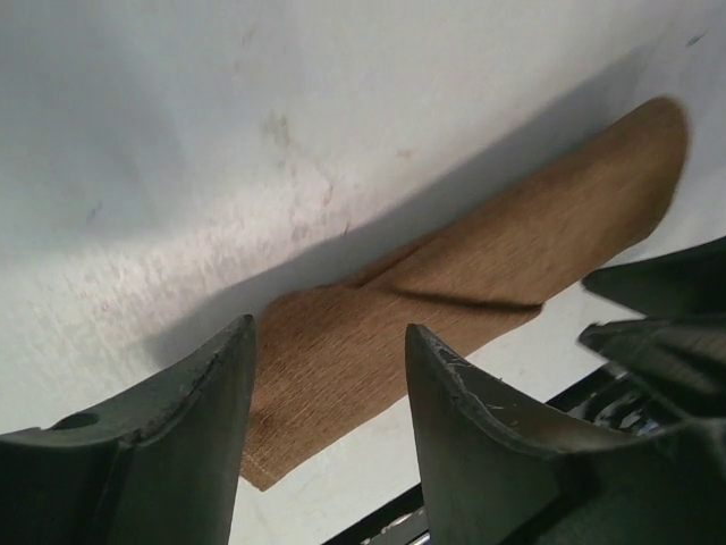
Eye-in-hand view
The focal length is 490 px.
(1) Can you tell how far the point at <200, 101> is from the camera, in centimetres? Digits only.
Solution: 14.4
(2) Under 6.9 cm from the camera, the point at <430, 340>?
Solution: No.
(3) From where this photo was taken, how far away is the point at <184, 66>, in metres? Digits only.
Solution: 0.137
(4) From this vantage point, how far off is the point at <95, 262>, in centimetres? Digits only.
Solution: 14.9
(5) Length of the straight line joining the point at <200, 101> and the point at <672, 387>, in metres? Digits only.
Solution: 0.264
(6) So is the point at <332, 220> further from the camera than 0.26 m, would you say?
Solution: No.
